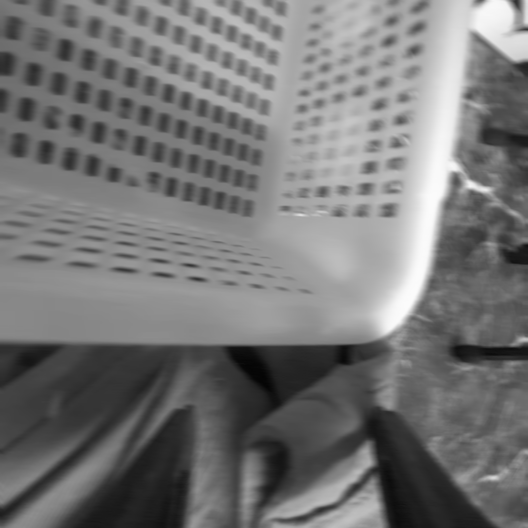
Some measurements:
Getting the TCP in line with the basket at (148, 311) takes 3.8 centimeters left and 4.1 centimeters up.
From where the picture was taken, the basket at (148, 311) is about 7.8 centimeters away.
